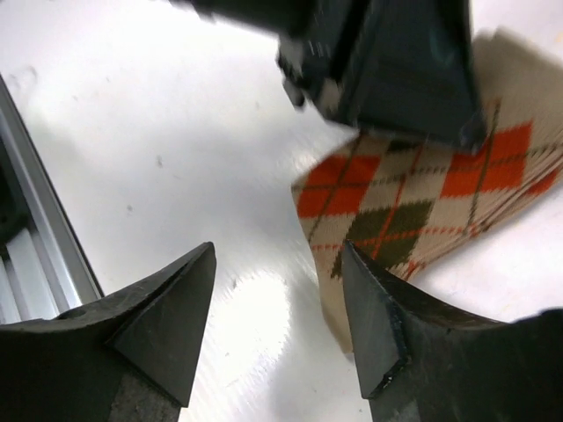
From where the camera is, is the surface at <506, 220> the more distant one compared to the surface at <52, 269>? (yes/no) no
Check whether the distance from the camera to the surface at <61, 98> exceeds 20 cm. (yes/no) yes
Is the surface at <56, 91> farther from the camera than the surface at <271, 138>, or is it the other way around? Answer in a sentence. The surface at <56, 91>, it's more distant.
Less than 40 cm from the camera: is that where the surface at <340, 223> is? (yes/no) yes
From where this photo was taken, how far away is the surface at <194, 237>? Answer in a sentence. It's about 22.3 cm away.
